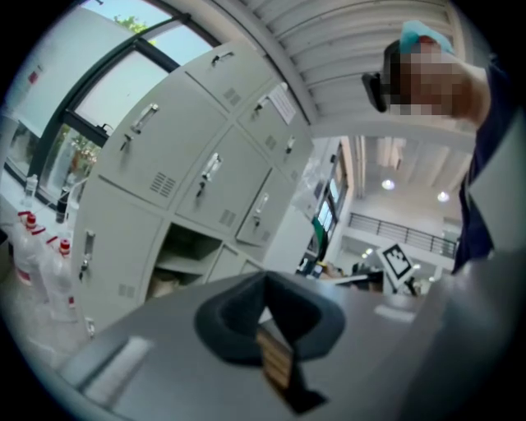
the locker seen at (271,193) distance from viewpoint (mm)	676
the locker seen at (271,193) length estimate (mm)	425
